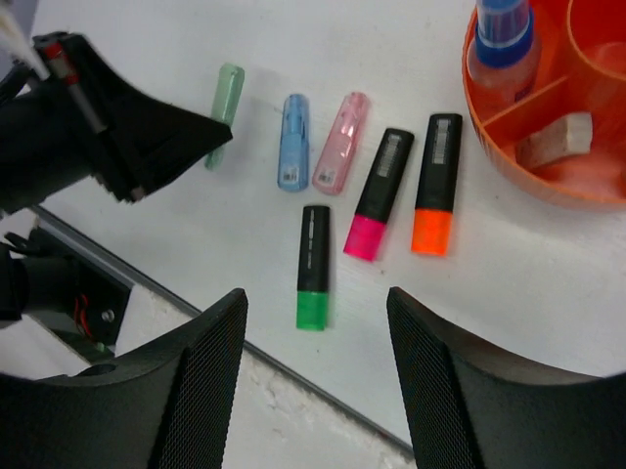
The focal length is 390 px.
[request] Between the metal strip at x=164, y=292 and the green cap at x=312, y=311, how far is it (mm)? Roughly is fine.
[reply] They're about 183 millimetres apart.
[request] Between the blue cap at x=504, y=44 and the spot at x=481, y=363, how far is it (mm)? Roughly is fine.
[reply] They're about 134 millimetres apart.
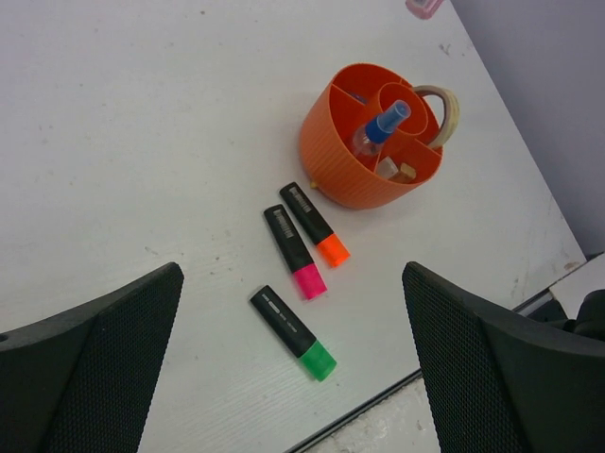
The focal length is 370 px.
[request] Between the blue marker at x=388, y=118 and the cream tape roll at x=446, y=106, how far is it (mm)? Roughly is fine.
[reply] They're about 113 millimetres apart.
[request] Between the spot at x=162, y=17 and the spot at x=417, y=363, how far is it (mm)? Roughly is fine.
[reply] They're about 496 millimetres apart.
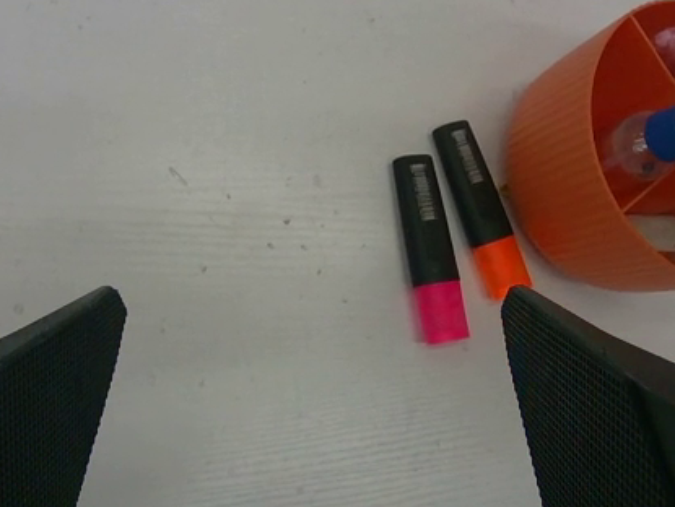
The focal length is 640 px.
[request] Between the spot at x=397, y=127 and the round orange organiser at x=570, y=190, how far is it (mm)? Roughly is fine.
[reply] They're about 106 millimetres apart.
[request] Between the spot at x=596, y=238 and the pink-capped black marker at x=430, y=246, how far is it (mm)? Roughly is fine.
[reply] They're about 84 millimetres apart.
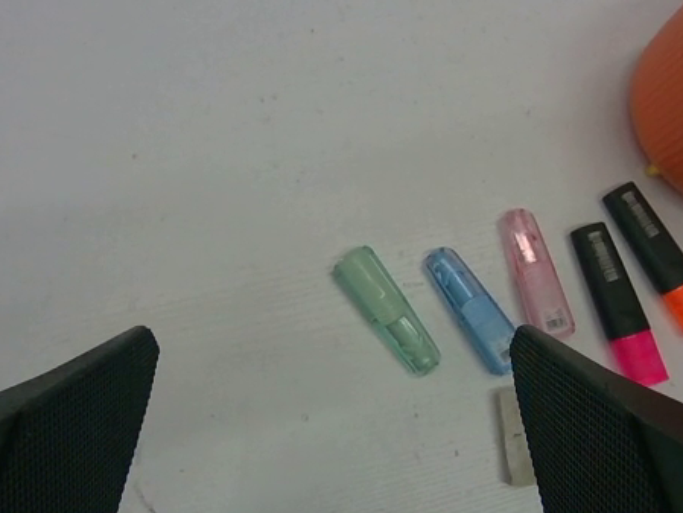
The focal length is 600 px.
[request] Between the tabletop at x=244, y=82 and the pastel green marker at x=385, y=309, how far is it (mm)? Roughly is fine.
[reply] They're about 173 millimetres apart.
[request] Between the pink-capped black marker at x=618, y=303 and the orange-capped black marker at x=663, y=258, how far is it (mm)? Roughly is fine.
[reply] They're about 45 millimetres apart.
